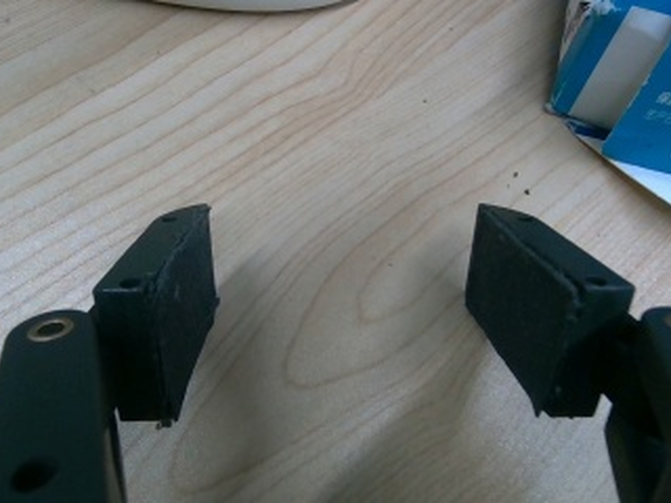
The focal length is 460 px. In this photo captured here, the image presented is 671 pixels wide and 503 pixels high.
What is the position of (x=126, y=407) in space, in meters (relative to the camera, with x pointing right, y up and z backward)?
(-0.033, -0.025, -0.070)

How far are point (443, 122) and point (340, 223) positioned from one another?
0.150ft

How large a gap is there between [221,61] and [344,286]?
0.08m

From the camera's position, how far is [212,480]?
0.09m

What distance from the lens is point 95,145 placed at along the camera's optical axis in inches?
4.83

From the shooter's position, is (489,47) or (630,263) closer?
(630,263)

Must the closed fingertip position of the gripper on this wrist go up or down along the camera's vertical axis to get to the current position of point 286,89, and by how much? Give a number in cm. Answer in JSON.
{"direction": "up", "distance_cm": 4.4}

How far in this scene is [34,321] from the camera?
0.210 ft

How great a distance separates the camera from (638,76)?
0.12 m

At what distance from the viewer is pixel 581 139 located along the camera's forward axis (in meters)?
0.13

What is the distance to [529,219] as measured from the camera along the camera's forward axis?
0.09 metres

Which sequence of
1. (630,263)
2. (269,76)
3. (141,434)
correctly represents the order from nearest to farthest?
(141,434), (630,263), (269,76)

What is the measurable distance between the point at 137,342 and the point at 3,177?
0.09m

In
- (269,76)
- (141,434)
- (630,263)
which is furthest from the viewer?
(269,76)

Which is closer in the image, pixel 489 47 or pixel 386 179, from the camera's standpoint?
pixel 386 179

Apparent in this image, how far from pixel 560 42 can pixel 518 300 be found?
4.37 inches

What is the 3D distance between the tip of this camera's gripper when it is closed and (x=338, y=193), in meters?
0.02

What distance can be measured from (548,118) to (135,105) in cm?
12.1

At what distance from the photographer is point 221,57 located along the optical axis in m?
0.14

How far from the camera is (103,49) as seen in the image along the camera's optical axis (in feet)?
0.46

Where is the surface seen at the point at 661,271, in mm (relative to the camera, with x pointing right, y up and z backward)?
(80, -5, -116)

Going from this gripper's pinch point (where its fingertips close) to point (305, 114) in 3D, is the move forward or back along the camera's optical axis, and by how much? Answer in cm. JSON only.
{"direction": "forward", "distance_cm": 2.4}

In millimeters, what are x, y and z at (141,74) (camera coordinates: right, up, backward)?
(-59, 54, -135)

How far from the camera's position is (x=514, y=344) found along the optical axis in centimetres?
8.4

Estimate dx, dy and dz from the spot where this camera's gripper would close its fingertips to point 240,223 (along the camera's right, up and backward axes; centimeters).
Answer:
(-2.4, 0.3, -0.8)

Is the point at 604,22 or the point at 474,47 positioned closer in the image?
the point at 604,22

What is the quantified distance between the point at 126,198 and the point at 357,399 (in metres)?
0.08
